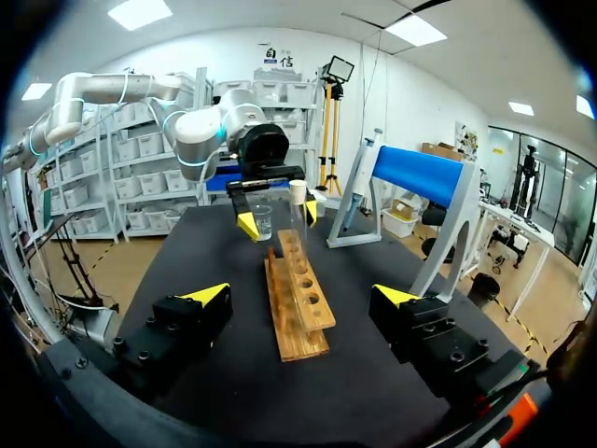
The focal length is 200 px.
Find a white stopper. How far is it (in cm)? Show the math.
Location: (297, 186)
Edge pixels: (298, 180), (298, 204)
Span in pixels = 204 - 180 = 24 px
Real span ≈ 2.9 cm
Distance = focal length × real span / span in pixels = 200 × 2.9 / 24 = 24.2 cm
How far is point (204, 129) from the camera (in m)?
0.334
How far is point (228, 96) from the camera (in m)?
0.385
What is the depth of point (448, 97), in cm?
255.4
